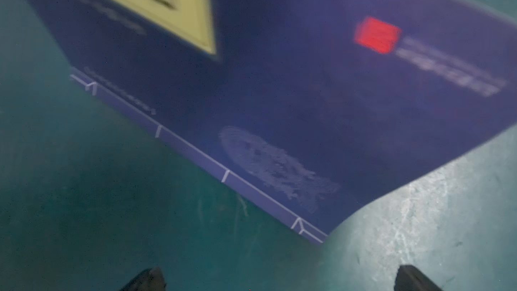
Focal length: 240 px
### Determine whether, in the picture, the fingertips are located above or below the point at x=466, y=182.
Below.

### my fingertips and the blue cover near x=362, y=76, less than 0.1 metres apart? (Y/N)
Y.

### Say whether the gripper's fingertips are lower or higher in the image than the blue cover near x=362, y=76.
Lower.

